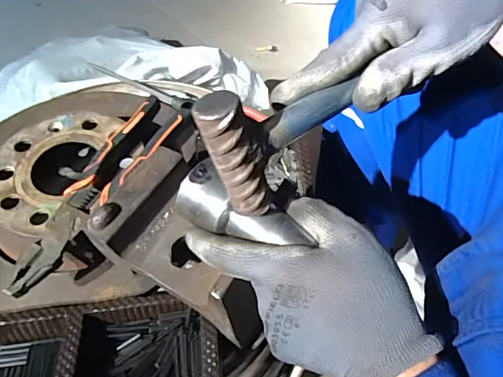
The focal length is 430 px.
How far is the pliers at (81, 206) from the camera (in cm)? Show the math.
Edges: (180, 104), (11, 295)
True size across the view ≈ 23.7 cm
Apparent size = √((180 − 11)² + (295 − 104)²) = 255 px
Distance from the camera = focal length × true size ÷ apparent size = 430 × 23.7 ÷ 255 = 40.0 cm
